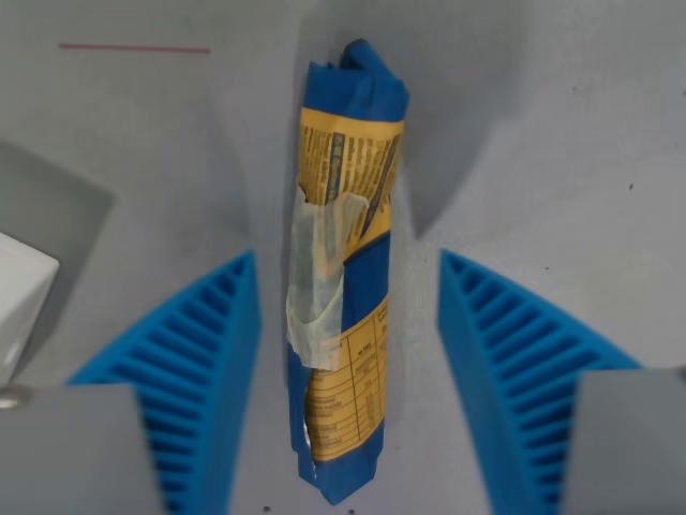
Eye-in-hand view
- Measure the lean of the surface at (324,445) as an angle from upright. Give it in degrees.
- Approx. 81°
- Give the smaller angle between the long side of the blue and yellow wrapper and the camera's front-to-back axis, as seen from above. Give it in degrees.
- Approx. 1°
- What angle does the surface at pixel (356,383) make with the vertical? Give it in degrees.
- Approx. 45°
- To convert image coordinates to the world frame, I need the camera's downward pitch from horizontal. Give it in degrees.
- Approx. 65°
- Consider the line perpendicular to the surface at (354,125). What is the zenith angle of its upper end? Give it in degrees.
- Approx. 13°
